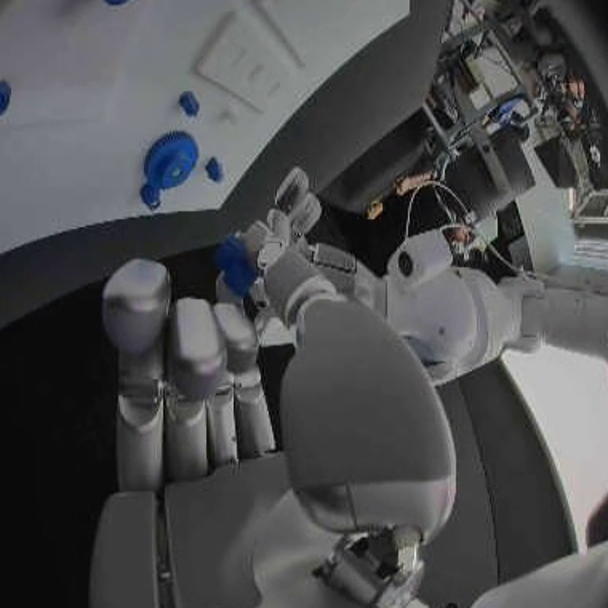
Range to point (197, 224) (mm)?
That's 359 mm.
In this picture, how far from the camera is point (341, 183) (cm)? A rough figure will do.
It's 126 cm away.
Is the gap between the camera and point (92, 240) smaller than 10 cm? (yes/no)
No.
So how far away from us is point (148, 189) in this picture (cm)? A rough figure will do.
19 cm or so.
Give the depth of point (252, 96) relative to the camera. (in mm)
It's roughly 188 mm from the lens.
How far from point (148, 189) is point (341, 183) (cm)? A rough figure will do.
Somewhere around 124 cm.
